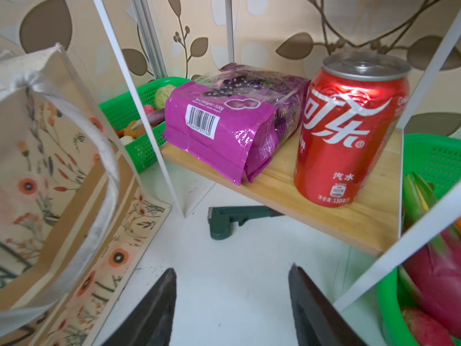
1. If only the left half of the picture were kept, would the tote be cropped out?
no
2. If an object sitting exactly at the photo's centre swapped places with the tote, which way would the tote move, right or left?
right
